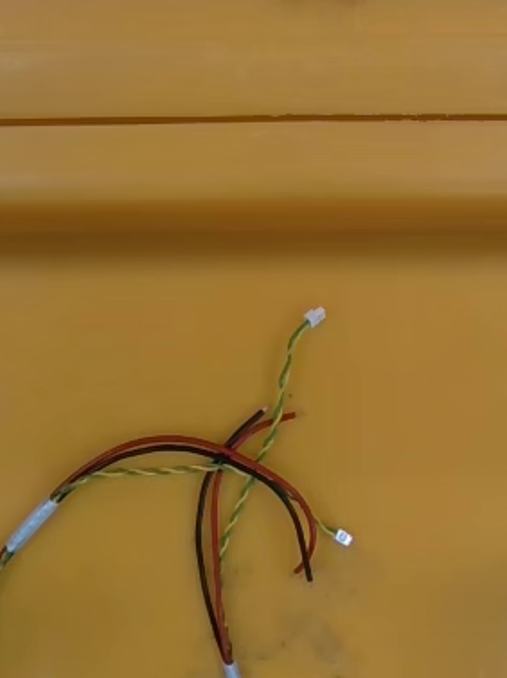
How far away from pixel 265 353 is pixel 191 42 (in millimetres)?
95

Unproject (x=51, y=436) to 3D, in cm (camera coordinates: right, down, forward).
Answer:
(-6.3, 3.1, 22.2)

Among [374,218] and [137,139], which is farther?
[374,218]

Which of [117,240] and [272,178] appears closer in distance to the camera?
[272,178]

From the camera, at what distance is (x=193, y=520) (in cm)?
22.5

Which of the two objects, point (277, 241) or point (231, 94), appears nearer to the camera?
point (231, 94)

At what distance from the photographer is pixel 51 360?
0.219 meters

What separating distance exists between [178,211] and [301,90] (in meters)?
0.036

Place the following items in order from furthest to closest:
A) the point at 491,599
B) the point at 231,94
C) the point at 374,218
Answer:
1. the point at 491,599
2. the point at 374,218
3. the point at 231,94

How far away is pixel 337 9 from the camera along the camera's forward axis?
206 mm

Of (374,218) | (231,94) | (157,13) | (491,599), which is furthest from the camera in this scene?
(491,599)

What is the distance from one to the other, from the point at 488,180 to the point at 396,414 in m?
0.091

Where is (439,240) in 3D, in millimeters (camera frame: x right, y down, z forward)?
(55, -29, 213)

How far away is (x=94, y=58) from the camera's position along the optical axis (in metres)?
0.148

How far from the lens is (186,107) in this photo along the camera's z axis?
148 millimetres

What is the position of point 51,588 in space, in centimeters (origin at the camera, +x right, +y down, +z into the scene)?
(-6.7, 8.3, 22.8)

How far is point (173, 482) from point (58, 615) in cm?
6.2

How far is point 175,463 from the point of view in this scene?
22.2 centimetres

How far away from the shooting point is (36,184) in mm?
150

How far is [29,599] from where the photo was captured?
0.229 metres

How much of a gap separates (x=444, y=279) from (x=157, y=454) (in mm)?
103

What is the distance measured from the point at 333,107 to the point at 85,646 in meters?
0.187

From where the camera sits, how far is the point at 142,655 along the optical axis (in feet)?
0.759
